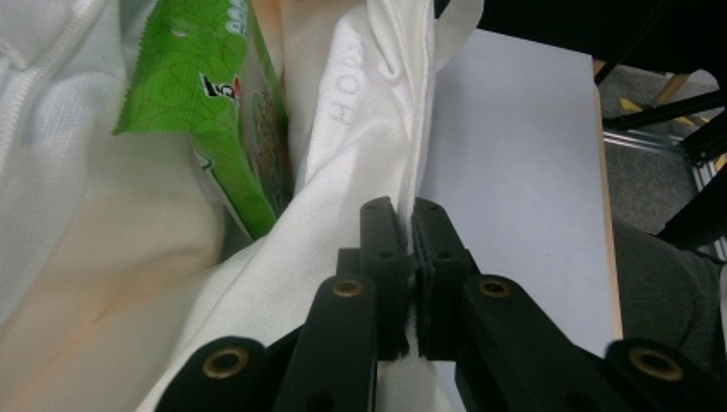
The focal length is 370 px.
What is the depth value of the point at 619,318? No need to be exact. Answer in a sentence. -> The depth at the point at 619,318 is 250 mm.
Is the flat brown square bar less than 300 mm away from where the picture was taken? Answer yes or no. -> I don't see the flat brown square bar anywhere in the frame.
Distance from camera: which is greater, the point at 724,224 or the point at 323,287? Answer in a sentence. -> Comparing the point at 323,287 and the point at 724,224, the more distant object is the point at 724,224.
Can the camera see the green packet right now? Answer yes or no. -> Yes
